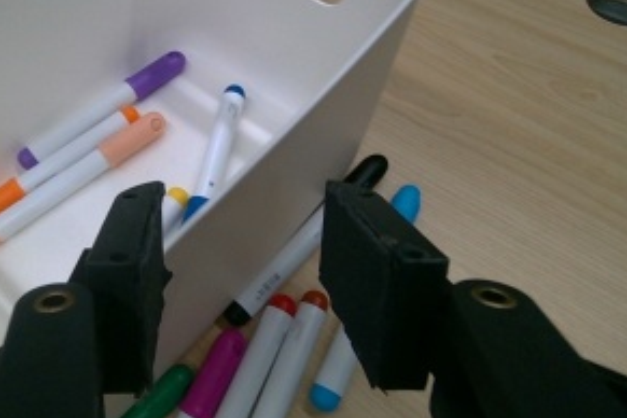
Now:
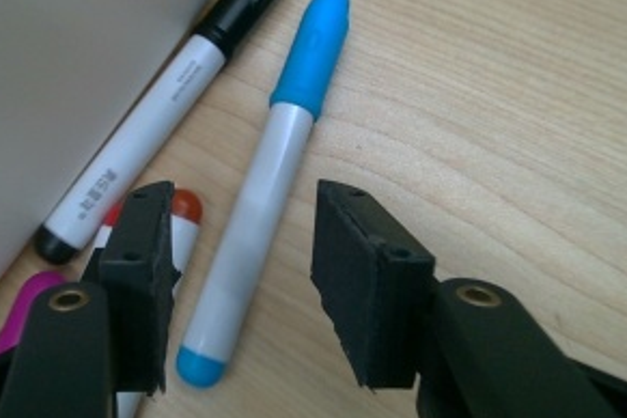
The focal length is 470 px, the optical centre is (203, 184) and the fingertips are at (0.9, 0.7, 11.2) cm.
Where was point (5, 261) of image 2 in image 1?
[206, 323]
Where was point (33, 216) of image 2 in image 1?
[232, 295]
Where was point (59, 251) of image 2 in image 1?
[239, 316]
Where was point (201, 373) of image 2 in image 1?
[326, 402]
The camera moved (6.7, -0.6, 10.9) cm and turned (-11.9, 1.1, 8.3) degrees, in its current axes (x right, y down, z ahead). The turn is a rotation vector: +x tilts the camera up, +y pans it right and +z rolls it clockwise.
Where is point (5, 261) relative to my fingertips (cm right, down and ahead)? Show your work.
Same point in image 1: (206, 323)
Lens distortion: small
With the camera's turn undone = (206, 323) rotated by (11.9, -1.1, -8.3) degrees = (209, 221)
Parallax in x = 209 − 5 = 204 px
Pixels from centre = 209 − 203 = 6 px
Depth = (focal length × move right − pixels from centre × move ahead) ÷ parallax = (470 × 6.7 − 6 × 10.9) ÷ 204 = (3149 − 65.4) ÷ 204 = 3083.6 ÷ 204 = 15.1 cm
Right of the camera = (x − centre x) × depth ÷ focal length = (5 − 203) × 15.1 ÷ 470 = -6.4 cm
Down from the camera = (y − centre y) × depth ÷ focal length = (261 − 184) × 15.1 ÷ 470 = 2.5 cm
From the fingertips = (right, down, depth) − fingertips = (-6.4, 2.5, 15.1) − (0.9, 0.7, 11.2) = (-7.3, 1.8, 3.9) cm
Would closing now pinch that exact spot? no
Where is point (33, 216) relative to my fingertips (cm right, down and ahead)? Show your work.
Same point in image 1: (232, 295)
Lens distortion: small
With the camera's turn undone = (232, 295) rotated by (11.9, -1.1, -8.3) degrees = (231, 191)
Parallax in x = 231 − 33 = 198 px
Pixels from centre = 231 − 203 = 28 px
Depth = (focal length × move right − pixels from centre × move ahead) ÷ parallax = (470 × 6.7 − 28 × 10.9) ÷ 198 = (3149 − 305.2) ÷ 198 = 2843.8 ÷ 198 = 14.4 cm
Right of the camera = (x − centre x) × depth ÷ focal length = (33 − 203) × 14.4 ÷ 470 = -5.2 cm
Down from the camera = (y − centre y) × depth ÷ focal length = (216 − 184) × 14.4 ÷ 470 = 1.0 cm
From the fingertips = (right, down, depth) − fingertips = (-5.2, 1.0, 14.4) − (0.9, 0.7, 11.2) = (-6.1, 0.3, 3.2) cm
Would closing now pinch that exact spot? no
